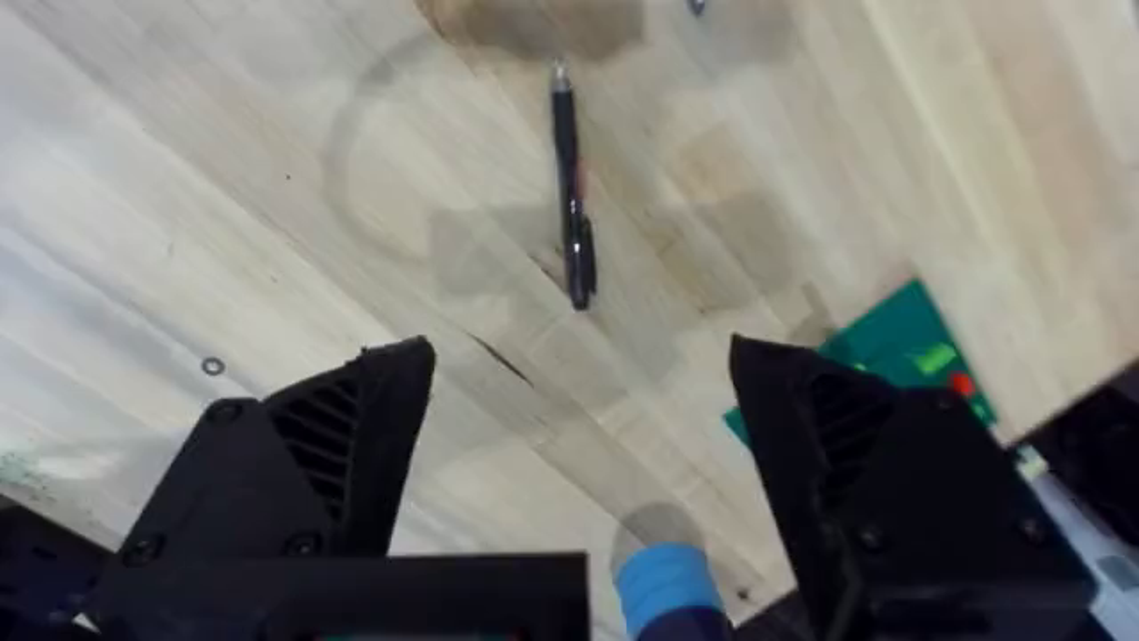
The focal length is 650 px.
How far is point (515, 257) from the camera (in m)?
0.376
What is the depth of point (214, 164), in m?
0.327
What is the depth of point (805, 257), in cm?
40.9
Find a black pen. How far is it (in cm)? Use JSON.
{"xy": [570, 187], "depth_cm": 35.9}
